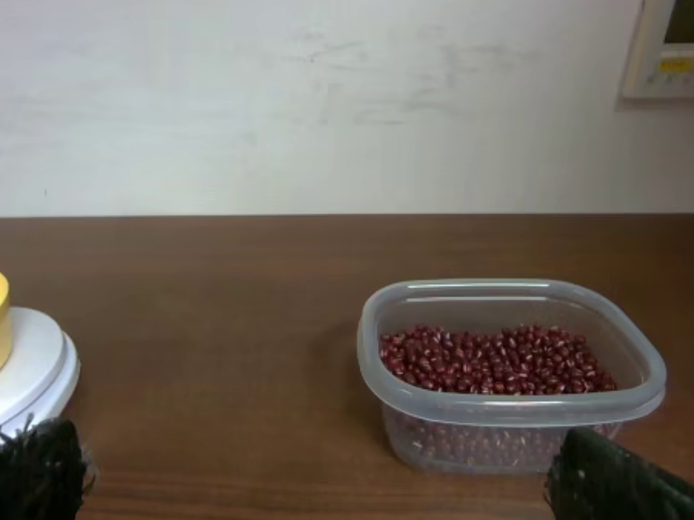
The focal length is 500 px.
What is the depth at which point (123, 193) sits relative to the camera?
24.02 inches

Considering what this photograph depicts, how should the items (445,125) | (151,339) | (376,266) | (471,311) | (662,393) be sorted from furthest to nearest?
(445,125), (376,266), (151,339), (471,311), (662,393)

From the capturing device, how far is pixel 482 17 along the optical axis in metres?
0.531

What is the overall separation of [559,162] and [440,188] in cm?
14.2

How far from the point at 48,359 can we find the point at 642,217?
650mm

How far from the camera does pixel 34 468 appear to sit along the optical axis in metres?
0.077

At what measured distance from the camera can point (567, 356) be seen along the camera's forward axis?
1.047ft

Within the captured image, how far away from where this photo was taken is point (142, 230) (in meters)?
0.589

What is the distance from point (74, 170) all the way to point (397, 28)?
1.359 feet

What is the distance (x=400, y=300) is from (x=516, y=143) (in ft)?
1.147

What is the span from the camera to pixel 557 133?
0.591m

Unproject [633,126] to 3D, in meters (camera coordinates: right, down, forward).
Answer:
(0.330, -0.154, 0.590)

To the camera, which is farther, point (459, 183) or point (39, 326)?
point (459, 183)

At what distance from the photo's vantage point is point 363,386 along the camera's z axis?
357 millimetres

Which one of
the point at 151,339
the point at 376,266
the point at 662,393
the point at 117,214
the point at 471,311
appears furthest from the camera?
the point at 117,214

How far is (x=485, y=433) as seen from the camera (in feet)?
0.854

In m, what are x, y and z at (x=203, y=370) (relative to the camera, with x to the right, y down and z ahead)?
(-0.108, 0.083, 0.371)

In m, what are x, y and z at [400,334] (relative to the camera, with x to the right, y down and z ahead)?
(0.035, 0.050, 0.333)

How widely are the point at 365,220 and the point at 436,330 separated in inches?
11.57

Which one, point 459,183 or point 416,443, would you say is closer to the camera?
point 416,443

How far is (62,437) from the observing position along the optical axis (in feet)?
0.282

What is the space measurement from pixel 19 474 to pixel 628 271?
0.548 metres

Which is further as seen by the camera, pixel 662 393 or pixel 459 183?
pixel 459 183
